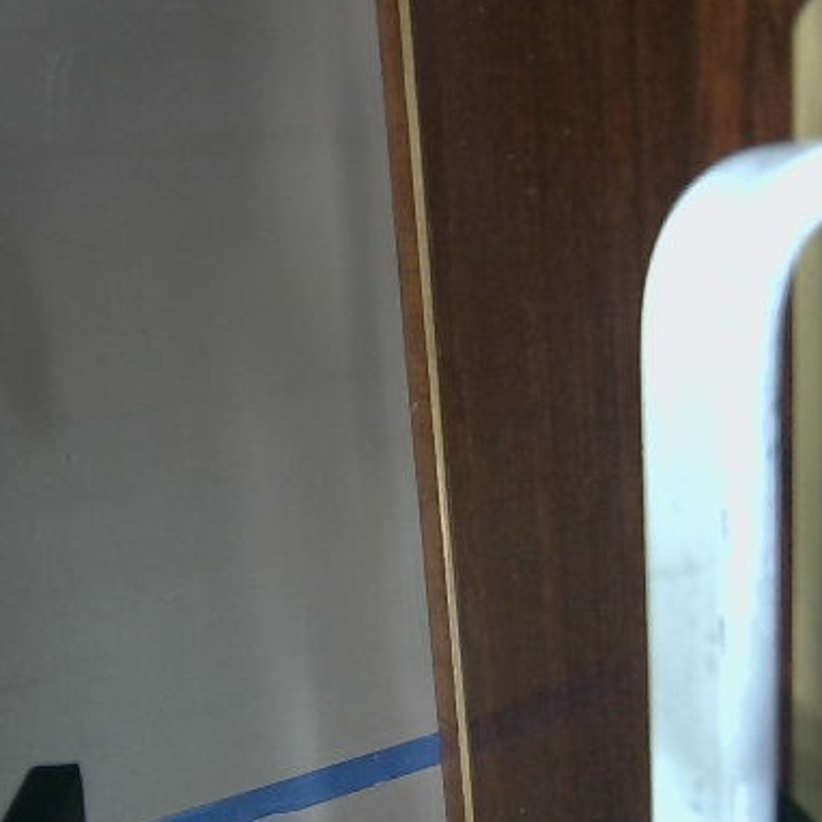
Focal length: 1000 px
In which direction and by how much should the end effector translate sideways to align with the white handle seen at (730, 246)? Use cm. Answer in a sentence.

The left-right offset of the white handle seen at (730, 246) with respect to the end effector is 3.8 cm right.

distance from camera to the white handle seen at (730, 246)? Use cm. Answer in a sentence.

The distance between the lens and the white handle seen at (730, 246) is 11.7 cm.

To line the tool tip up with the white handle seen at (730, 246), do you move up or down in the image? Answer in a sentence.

In image space, the end effector points at the white handle seen at (730, 246) after moving up.

